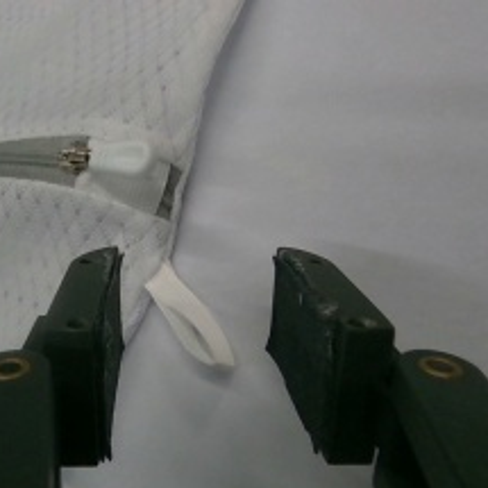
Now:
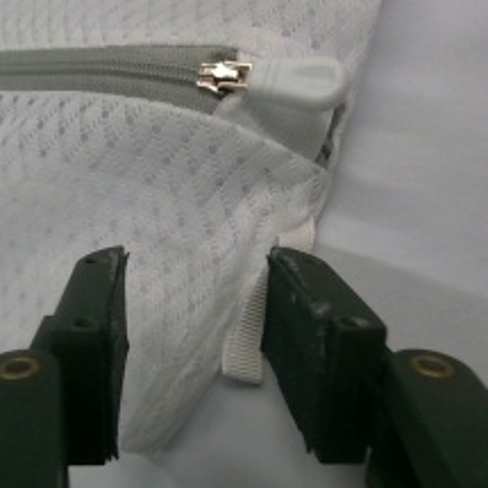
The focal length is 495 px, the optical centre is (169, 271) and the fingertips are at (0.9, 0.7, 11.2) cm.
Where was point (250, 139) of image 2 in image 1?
[102, 202]
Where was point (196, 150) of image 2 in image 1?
[66, 214]
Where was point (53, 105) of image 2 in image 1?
out of view
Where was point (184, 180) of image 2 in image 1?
[61, 238]
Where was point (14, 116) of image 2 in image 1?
out of view
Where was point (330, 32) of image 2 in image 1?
[160, 117]
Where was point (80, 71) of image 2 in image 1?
out of view
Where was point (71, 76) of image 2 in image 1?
out of view
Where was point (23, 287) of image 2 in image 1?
out of view
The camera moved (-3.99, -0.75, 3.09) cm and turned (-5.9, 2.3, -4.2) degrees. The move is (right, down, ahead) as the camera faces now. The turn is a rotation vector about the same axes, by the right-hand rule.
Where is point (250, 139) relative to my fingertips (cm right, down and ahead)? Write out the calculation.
Same point in image 1: (102, 202)
Lens distortion: small
Without the rotation = (102, 202) rotated by (5.9, -2.3, 4.2) degrees = (87, 143)
Parallax in x = 87 − 250 = -163 px
Pixels from centre = 87 − 169 = -82 px
Depth = (focal length × move right − pixels from centre × move ahead) / parallax = (495 × (-3.99) − (-82) × 3.09) / (-163) = (-1975.05 − (-253.38)) / (-163) = -1721.67 / (-163) = 10.6 cm
Right of the camera = (x − centre x) × depth / focal length = (250 − 169) × 10.6 / 495 = 1.7 cm
Down from the camera = (y − centre y) × depth / focal length = (139 − 271) × 10.6 / 495 = -2.8 cm
From the fingertips = (right, down, depth) − fingertips = (1.7, -2.8, 10.6) − (0.9, 0.7, 11.2) = (0.8, -3.5, -0.6) cm
Between the fingers? no
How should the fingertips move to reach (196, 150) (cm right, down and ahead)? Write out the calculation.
Same point in image 1: (66, 214)
Lens distortion: small
Without the rotation = (66, 214) rotated by (5.9, -2.3, 4.2) degrees = (49, 152)
Parallax in x = 49 − 196 = -147 px
Pixels from centre = 49 − 169 = -120 px
Depth = (focal length × move right − pixels from centre × move ahead) / parallax = (495 × (-3.99) − (-120) × 3.09) / (-147) = (-1975.05 − (-370.8)) / (-147) = -1604.25 / (-147) = 10.9 cm
Right of the camera = (x − centre x) × depth / focal length = (196 − 169) × 10.9 / 495 = 0.6 cm
Down from the camera = (y − centre y) × depth / focal length = (150 − 271) × 10.9 / 495 = -2.7 cm
From the fingertips = (right, down, depth) − fingertips = (0.6, -2.7, 10.9) − (0.9, 0.7, 11.2) = (-0.3, -3.4, -0.3) cm
Between the fingers? no
